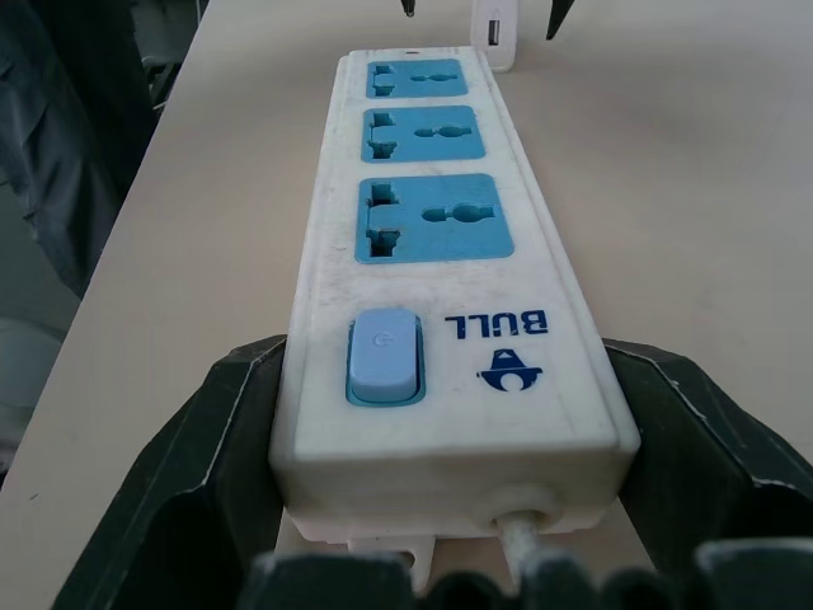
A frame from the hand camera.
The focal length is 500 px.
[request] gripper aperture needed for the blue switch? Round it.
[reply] 0.01 m.
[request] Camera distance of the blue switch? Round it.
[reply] 0.08 m.
